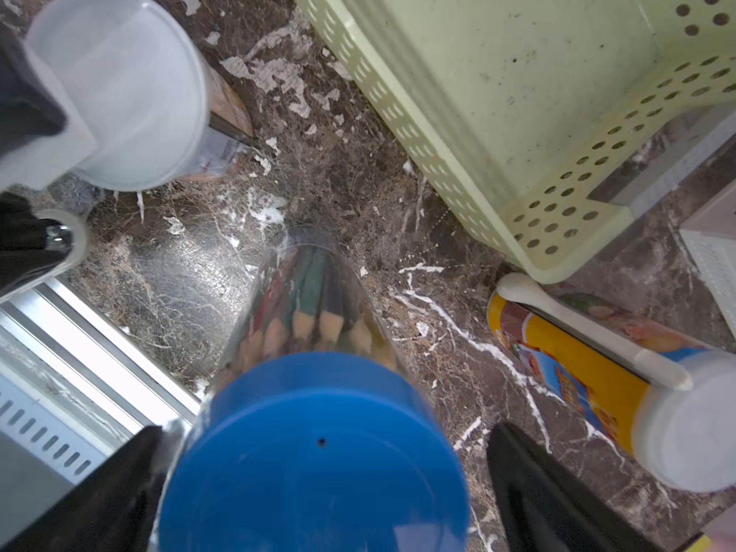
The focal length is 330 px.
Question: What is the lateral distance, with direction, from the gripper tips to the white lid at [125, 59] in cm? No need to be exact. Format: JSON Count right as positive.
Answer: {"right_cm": -7}

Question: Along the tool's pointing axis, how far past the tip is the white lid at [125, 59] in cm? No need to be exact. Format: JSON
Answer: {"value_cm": 7}

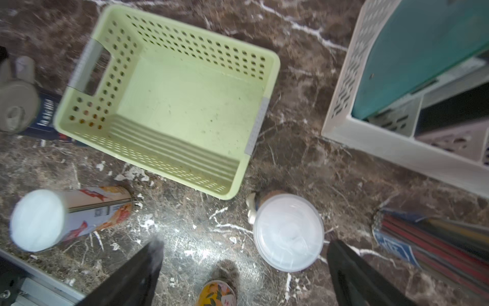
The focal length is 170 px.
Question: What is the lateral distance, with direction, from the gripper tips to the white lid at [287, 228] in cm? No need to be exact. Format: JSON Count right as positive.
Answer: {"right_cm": 4}

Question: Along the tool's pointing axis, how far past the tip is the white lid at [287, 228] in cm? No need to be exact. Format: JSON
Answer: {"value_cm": 5}

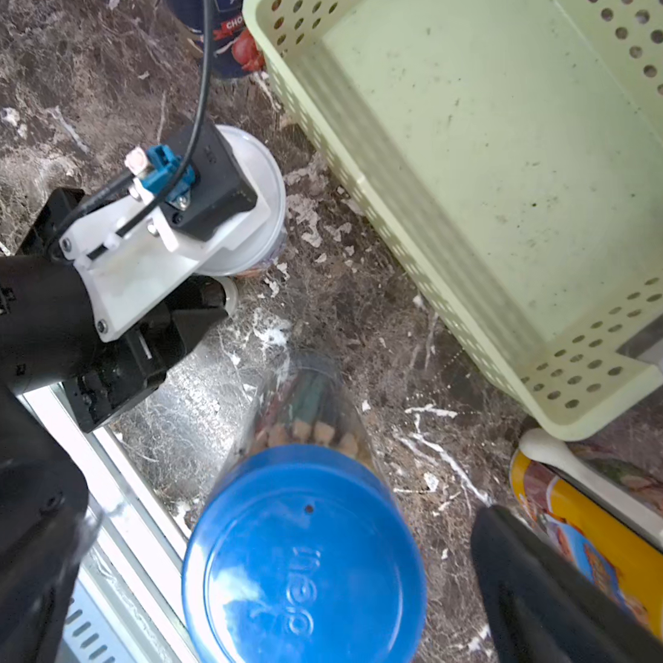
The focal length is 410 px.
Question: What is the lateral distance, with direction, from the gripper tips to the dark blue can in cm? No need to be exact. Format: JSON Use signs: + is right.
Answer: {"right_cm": -3}

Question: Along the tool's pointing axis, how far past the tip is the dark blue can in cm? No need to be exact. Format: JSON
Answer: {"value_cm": 25}

